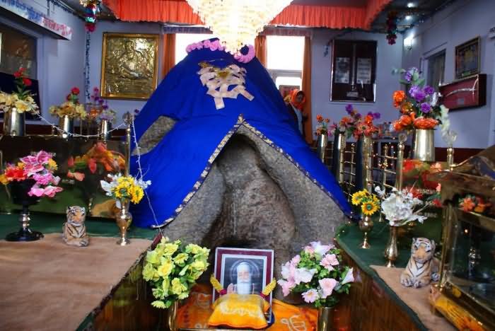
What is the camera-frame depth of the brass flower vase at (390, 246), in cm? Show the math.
Opposite edges: (391, 226), (391, 267)
True size parallel to the image plane ≈ 20.5 cm
Apparent size = 267 − 226 = 41 px
Focal length ≈ 440 px
Depth = focal length × true size ÷ apparent size = 440 × 20.5 ÷ 41 = 220.0 cm
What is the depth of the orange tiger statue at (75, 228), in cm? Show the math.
Opposite edges: (75, 205), (75, 246)
True size parallel to the image plane ≈ 22.5 cm
Apparent size = 246 − 205 = 41 px
Depth = focal length × true size ÷ apparent size = 440 × 22.5 ÷ 41 = 241.5 cm
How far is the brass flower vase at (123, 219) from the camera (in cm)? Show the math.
Opposite edges: (123, 198), (124, 245)
True size parallel to the image plane ≈ 27.5 cm
Apparent size = √((124 − 123)² + (245 − 198)²) = 47 px
Depth = focal length × true size ÷ apparent size = 440 × 27.5 ÷ 47 = 257.4 cm
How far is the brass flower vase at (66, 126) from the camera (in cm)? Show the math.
Opposite edges: (66, 115), (65, 138)
True size parallel to the image plane ≈ 21.9 cm
Apparent size = √((66 − 65)² + (138 − 115)²) = 23 px
Depth = focal length × true size ÷ apparent size = 440 × 21.9 ÷ 23 = 419.0 cm
